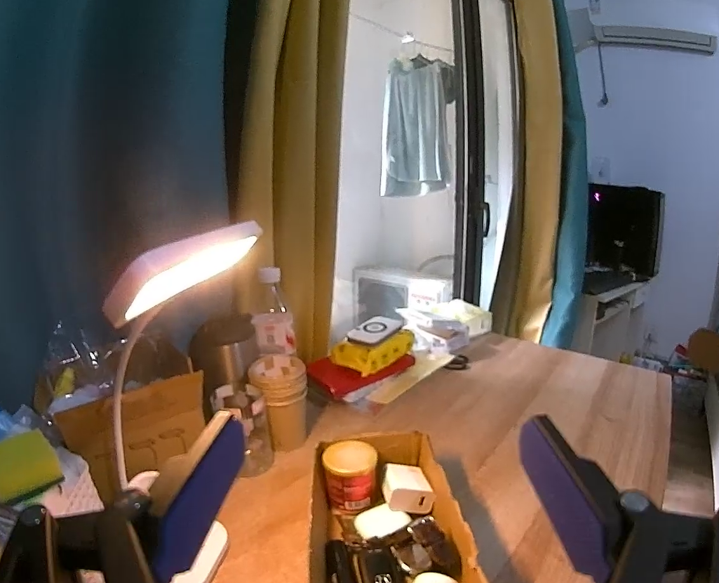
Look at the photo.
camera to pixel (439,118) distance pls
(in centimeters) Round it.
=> 182 centimeters
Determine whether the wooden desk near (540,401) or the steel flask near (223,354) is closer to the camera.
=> the steel flask
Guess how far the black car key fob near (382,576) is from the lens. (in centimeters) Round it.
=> 27 centimeters
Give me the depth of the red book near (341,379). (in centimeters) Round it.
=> 61 centimeters
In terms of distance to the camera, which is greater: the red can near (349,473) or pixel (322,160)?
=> pixel (322,160)
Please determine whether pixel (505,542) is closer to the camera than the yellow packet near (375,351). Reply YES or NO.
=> YES
